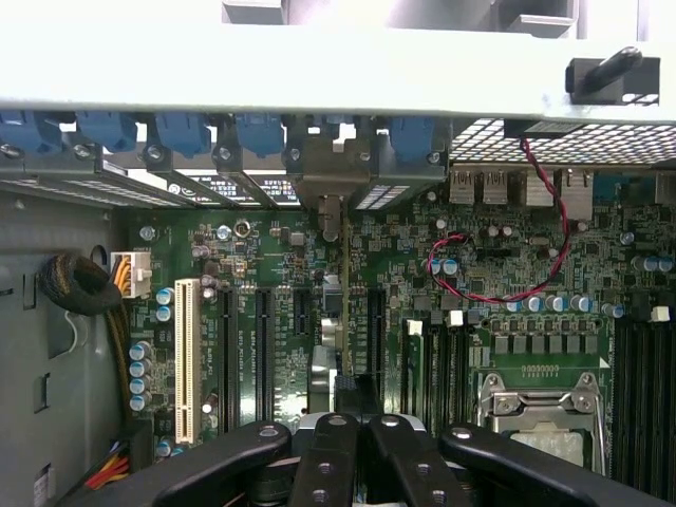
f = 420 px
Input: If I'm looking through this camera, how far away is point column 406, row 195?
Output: About 0.165 m
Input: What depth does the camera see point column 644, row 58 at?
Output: About 0.084 m
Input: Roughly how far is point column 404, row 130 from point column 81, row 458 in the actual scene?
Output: About 0.208 m
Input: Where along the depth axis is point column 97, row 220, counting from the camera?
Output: About 0.207 m
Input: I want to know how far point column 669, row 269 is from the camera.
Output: About 0.237 m
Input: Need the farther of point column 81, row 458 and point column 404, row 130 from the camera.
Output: Point column 81, row 458
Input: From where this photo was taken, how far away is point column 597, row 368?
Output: About 0.238 m
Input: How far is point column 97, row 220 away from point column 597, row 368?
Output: About 0.284 m
